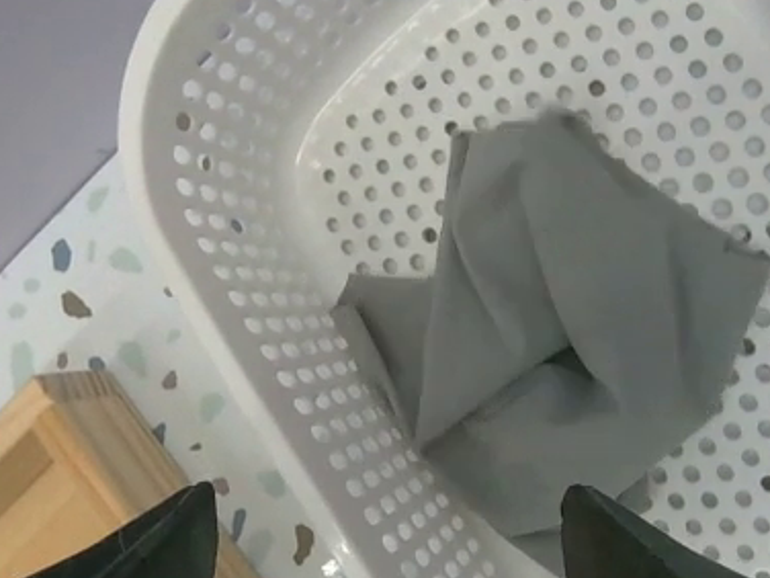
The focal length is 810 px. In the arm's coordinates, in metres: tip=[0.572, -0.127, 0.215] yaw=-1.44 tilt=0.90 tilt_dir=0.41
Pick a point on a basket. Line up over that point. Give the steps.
Basket: pixel (218, 29)
Spot straight below the gripper: (537, 446)
Error right in the picture: about -0.105 m
Error up in the picture: about 0.151 m
Picture right, in the arm's axes = (cos(yaw), sin(yaw)) = (cos(-1.44), sin(-1.44)) = (0.130, -0.991)
Picture up, in the arm's axes = (-sin(yaw), cos(yaw)) = (0.991, 0.130)
Move = error right * picture right + error up * picture up = -0.105 * (0.130, -0.991) + 0.151 * (0.991, 0.130) = (0.136, 0.124) m
Goal = tip + move = (0.572, -0.127) + (0.136, 0.124) = (0.708, -0.003) m
Length of the move = sqrt(0.136^2 + 0.124^2) = 0.184 m
Already lined up (within 0.02 m)? 0.184 >= 0.02, so no
